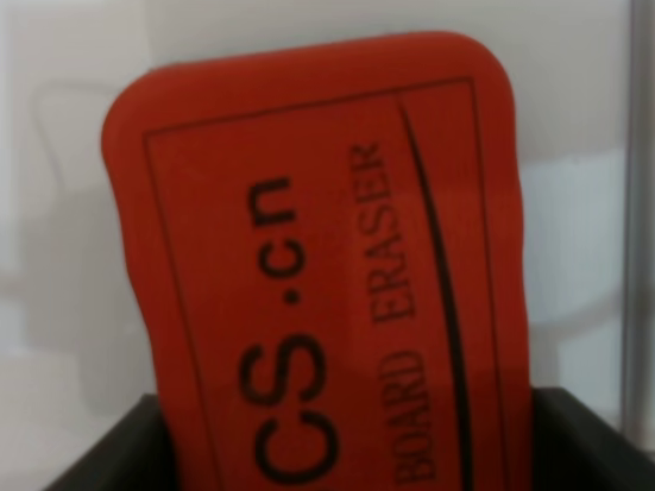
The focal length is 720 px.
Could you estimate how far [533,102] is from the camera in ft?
0.419

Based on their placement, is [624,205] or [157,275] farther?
[624,205]

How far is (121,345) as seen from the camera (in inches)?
5.42

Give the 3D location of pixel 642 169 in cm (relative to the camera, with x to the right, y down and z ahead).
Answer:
(5.9, -1.4, 13.5)

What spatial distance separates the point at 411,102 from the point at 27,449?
10.1 centimetres

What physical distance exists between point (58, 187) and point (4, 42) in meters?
0.024

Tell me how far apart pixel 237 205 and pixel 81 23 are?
0.130ft

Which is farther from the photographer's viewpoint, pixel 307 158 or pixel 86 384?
pixel 86 384

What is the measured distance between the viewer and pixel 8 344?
0.439ft

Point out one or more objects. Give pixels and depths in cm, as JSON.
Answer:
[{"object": "eraser", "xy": [319, 257], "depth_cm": 11.0}]

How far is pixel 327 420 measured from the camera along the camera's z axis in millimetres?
116

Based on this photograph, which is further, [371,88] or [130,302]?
[130,302]

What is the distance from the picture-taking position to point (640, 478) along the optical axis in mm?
95

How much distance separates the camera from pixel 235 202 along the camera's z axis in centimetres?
10.6

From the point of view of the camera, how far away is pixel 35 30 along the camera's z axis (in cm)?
11.5

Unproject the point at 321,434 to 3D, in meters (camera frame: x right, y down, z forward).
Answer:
(-0.001, 0.030, 0.117)

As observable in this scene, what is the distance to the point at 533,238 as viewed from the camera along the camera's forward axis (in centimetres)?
13.8
